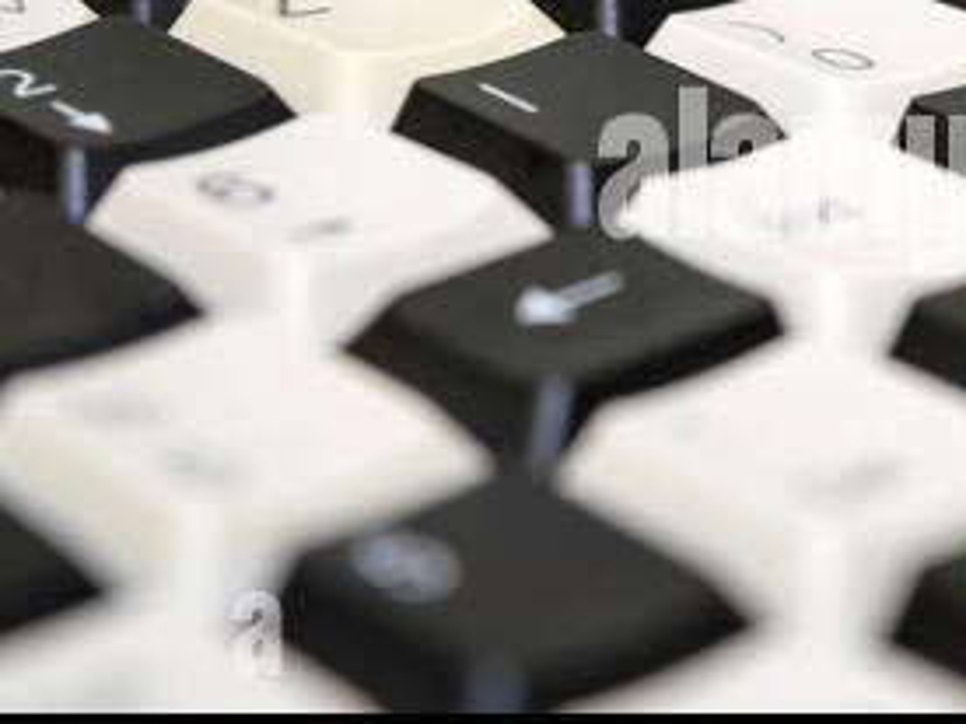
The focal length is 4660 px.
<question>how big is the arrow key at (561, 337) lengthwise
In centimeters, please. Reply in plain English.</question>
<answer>close to 1.9 centimetres</answer>
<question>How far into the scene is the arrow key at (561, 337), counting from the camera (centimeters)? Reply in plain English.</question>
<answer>Close to 21.5 centimetres.</answer>
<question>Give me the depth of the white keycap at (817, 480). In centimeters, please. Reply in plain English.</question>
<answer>20.2 centimetres from the camera.</answer>
